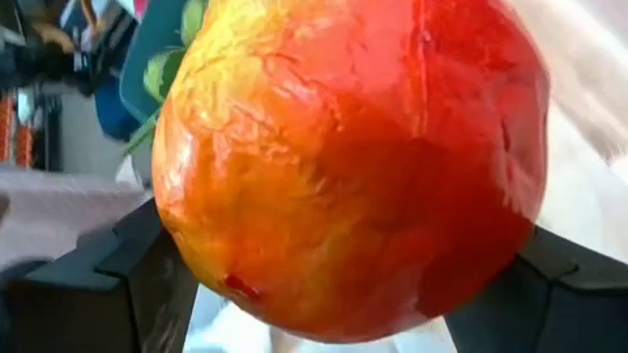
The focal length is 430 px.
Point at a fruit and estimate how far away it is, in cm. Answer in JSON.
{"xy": [349, 144], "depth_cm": 5.7}
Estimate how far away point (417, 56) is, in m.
0.060
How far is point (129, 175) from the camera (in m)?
2.617
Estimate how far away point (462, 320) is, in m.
0.083
